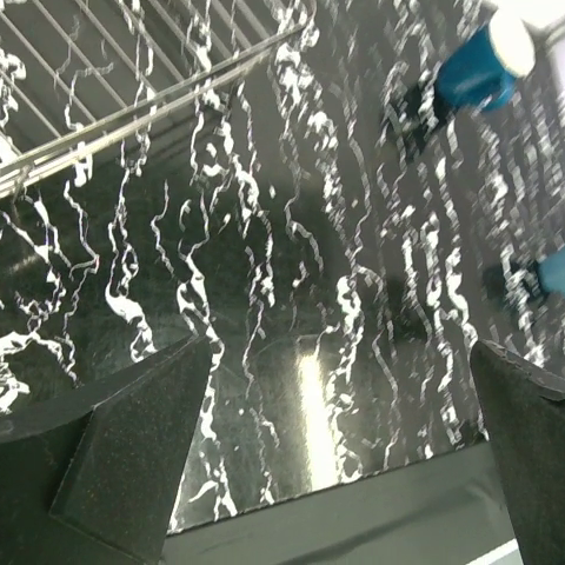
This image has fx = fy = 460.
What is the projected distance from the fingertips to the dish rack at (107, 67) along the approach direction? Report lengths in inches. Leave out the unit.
12.4
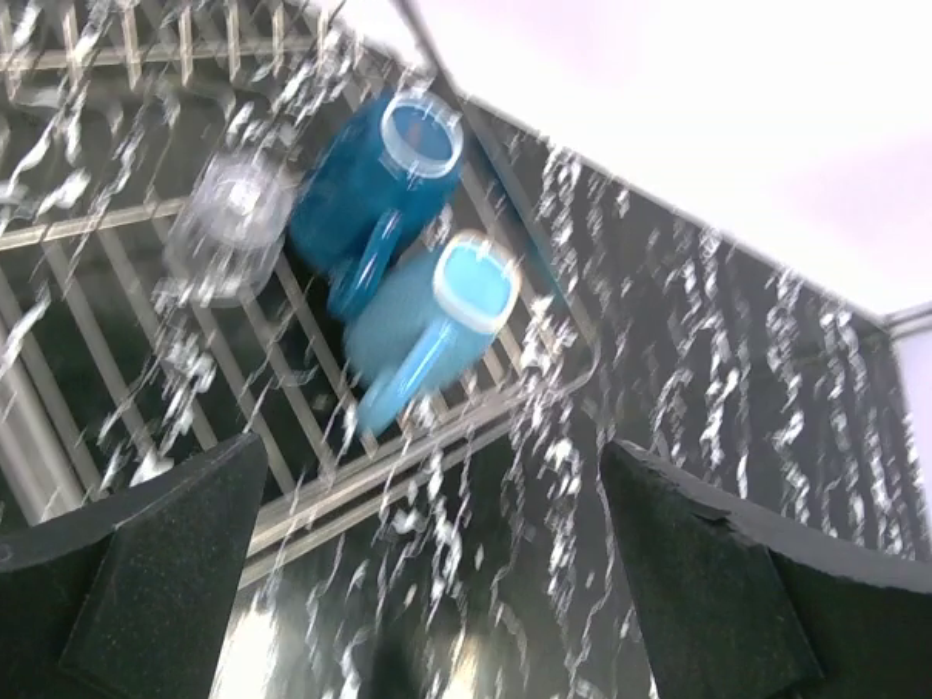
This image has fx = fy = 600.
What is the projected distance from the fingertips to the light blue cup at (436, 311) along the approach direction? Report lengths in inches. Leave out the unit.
5.9
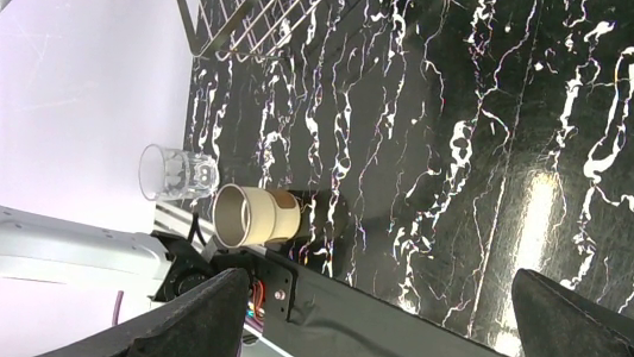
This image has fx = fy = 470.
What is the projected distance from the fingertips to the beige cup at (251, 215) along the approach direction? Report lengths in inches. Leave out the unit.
10.6
